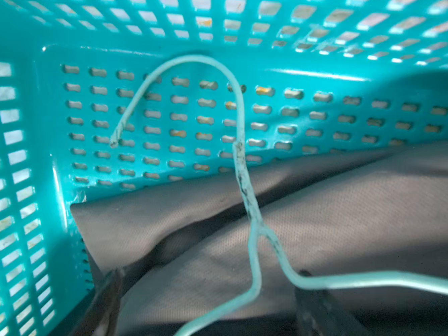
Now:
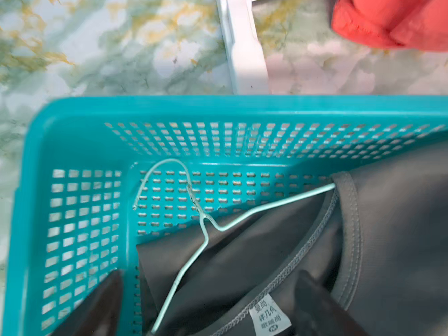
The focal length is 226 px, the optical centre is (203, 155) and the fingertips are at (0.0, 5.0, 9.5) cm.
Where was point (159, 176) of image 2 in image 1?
[104, 81]
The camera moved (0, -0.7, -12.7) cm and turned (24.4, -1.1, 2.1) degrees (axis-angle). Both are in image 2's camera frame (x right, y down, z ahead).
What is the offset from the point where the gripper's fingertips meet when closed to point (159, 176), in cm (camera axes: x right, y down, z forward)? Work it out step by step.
Same point in image 1: (104, 81)
Lens distortion: small
Without the rotation = (104, 81) rotated by (-24.4, 1.1, -2.1) degrees = (112, 183)
Parallax in x = 112 - 159 = -47 px
Pixels from centre = 112 - 203 = -91 px
Depth = (focal length · move right - pixels from centre · move ahead) / parallax = (226 · 0 - (-91) · (-12.7)) / (-47) = (0 - 1155.7) / (-47) = -1155.7 / (-47) = 24.6 cm
Right of the camera = (x - centre x) · depth / focal length = (159 - 203) · 24.6 / 226 = -4.8 cm
Down from the camera = (y - centre y) · depth / focal length = (176 - 155) · 24.6 / 226 = 2.3 cm
Offset = (right, down, depth) - fingertips = (-4.8, 2.3, 24.6) - (0.0, 5.0, 9.5) = (-4.8, -2.7, 15.1) cm
If I closed now, would that point be between the fingertips? no
